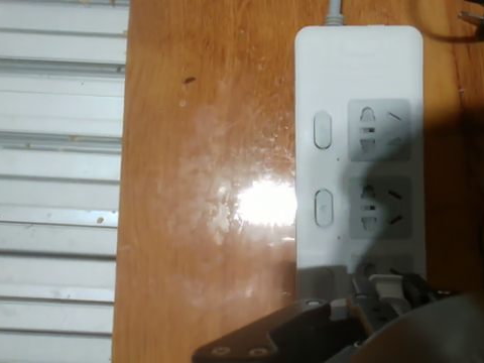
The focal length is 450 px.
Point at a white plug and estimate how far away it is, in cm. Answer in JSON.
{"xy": [359, 62], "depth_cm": 24.6}
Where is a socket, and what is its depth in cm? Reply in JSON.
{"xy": [379, 127], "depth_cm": 24.6}
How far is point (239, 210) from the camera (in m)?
0.276
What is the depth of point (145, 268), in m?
0.275
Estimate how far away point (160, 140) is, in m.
0.277
